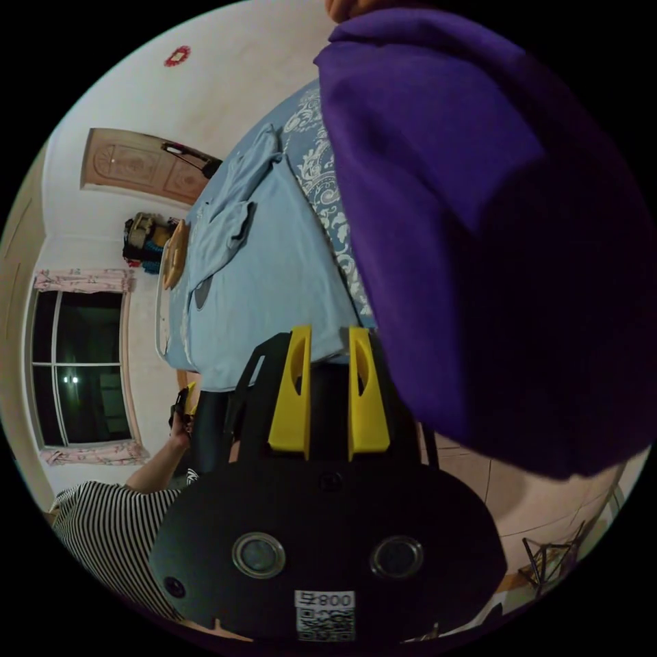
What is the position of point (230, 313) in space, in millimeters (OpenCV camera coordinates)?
(-264, -60, 464)

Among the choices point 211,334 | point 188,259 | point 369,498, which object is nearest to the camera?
point 369,498

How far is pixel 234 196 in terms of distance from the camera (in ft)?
1.641

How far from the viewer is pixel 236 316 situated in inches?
17.38

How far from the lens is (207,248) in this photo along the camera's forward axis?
21.71 inches

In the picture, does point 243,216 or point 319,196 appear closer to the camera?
point 319,196

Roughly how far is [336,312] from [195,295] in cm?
73.9

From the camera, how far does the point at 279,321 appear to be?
33.6 cm

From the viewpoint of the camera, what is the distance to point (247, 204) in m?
0.411

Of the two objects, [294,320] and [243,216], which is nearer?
[294,320]

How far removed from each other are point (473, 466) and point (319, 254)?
96.4cm

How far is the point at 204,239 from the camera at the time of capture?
0.571 metres

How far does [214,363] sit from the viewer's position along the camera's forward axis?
0.530m

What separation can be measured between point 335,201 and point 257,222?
234 mm

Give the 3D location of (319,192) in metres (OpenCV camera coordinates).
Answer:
(-0.020, -0.265, 0.299)

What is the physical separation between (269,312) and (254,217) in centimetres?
27.2

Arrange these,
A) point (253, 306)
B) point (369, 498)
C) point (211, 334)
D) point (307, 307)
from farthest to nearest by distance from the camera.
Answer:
point (211, 334) → point (253, 306) → point (307, 307) → point (369, 498)

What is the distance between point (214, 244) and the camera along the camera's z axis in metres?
0.513

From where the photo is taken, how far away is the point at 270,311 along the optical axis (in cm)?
35.4

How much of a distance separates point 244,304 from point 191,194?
3.315 metres

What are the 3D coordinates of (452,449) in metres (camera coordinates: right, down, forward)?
(0.515, 0.483, 0.631)

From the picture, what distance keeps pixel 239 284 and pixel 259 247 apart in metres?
0.108
